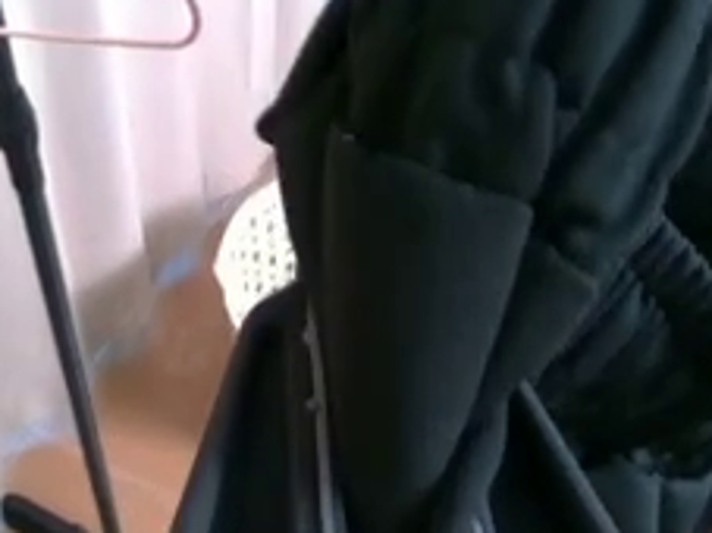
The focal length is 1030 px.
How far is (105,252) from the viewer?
1.39 metres

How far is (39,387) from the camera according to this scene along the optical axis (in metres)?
1.42

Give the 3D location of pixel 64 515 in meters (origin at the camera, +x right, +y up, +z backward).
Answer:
(-0.416, -0.355, -1.401)

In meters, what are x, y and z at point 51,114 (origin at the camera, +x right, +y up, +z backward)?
(-0.340, 0.169, -1.134)

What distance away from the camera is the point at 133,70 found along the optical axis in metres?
1.26

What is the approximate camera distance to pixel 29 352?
135.3cm

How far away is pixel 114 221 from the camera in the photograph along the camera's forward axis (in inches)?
54.28

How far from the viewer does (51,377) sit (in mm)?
1426

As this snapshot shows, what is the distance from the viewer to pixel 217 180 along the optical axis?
1.63 metres

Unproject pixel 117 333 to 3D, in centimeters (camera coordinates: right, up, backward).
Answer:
(-36.6, -10.4, -153.8)

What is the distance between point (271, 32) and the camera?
62.34 inches

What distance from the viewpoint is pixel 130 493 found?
1.44 metres
